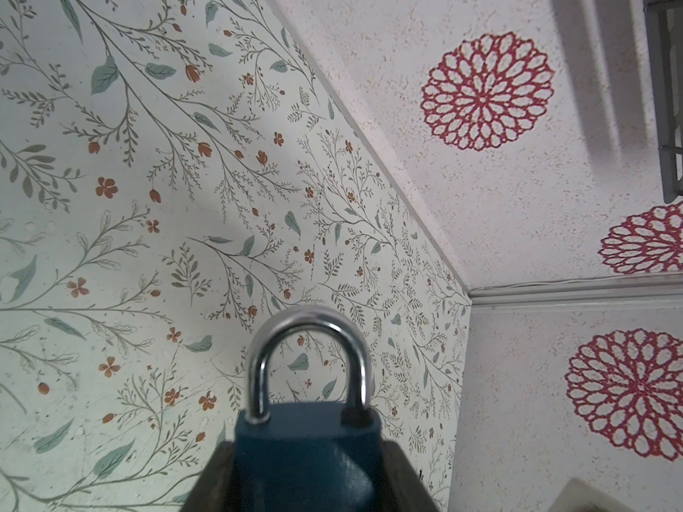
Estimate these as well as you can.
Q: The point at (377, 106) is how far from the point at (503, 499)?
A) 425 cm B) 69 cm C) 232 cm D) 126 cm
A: B)
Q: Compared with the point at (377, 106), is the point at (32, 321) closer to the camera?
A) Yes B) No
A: A)
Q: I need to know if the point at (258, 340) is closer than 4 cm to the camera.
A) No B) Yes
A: A)
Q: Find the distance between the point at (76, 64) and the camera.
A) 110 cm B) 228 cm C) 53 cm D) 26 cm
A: D)
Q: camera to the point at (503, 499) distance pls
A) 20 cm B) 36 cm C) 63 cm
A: C)
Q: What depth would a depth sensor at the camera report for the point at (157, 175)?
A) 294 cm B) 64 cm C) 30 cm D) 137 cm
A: C)
